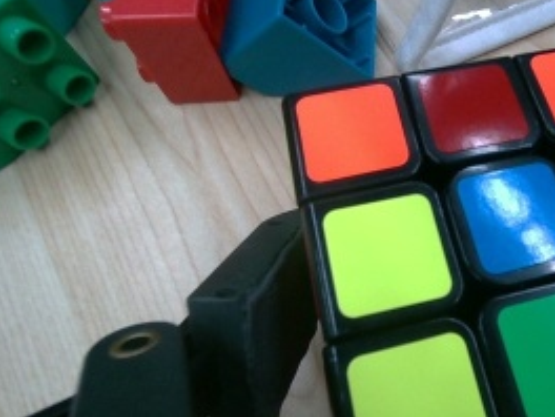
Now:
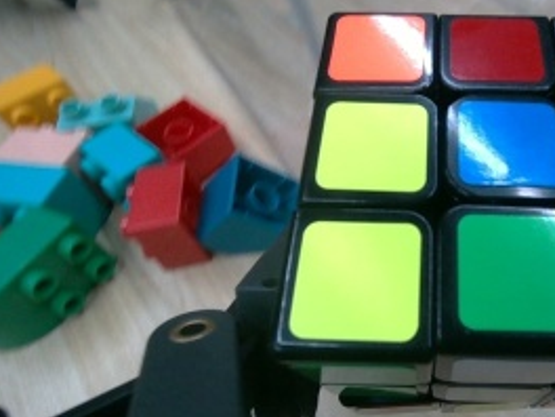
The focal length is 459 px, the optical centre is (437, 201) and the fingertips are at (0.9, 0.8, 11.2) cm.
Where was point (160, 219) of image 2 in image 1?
[164, 14]
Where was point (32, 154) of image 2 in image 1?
out of view
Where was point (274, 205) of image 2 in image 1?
[340, 28]
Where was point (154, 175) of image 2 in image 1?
out of view
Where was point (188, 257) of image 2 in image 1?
[205, 88]
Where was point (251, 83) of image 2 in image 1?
out of view
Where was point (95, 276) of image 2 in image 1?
[65, 95]
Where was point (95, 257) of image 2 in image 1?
[64, 66]
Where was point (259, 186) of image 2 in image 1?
out of view
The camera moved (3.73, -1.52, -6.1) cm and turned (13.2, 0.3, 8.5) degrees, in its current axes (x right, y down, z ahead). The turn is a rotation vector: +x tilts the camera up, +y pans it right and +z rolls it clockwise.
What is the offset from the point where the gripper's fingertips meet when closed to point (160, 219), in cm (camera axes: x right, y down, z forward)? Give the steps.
Same point in image 1: (164, 14)
Lens distortion: small
With the camera's turn undone = (164, 14) rotated by (-13.2, -0.3, -8.5) degrees = (160, 167)
Shift in y = 167 - 219 = -52 px
Pixels from centre = 167 - 201 = -34 px
Depth = (focal length * move down - pixels from centre * move ahead) / shift = (459 * (-1.52) - (-34) * (-6.1)) / (-52) = (-697.68 - 207.4) / (-52) = -905.08 / (-52) = 17.4 cm
Right of the camera = (x - centre x) * depth / focal length = (160 - 437) * 17.4 / 459 = -10.5 cm
Down from the camera = (y - centre y) * depth / focal length = (219 - 201) * 17.4 / 459 = 0.7 cm
From the fingertips = (right, down, depth) - fingertips = (-10.5, 0.7, 17.4) - (0.9, 0.8, 11.2) = (-11.4, -0.1, 6.2) cm
Between the fingers? no
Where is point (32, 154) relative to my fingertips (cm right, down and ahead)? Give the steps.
Same point in image 1: out of view, so can't triangulate
Depth by eye: about 18.8 cm
Right of the camera: about -16.8 cm
Down from the camera: about -1.9 cm
From the fingertips = (right, down, depth) - fingertips = (-16.8, -1.9, 18.8) - (0.9, 0.8, 11.2) = (-17.7, -2.7, 7.6) cm
Between the fingers? no
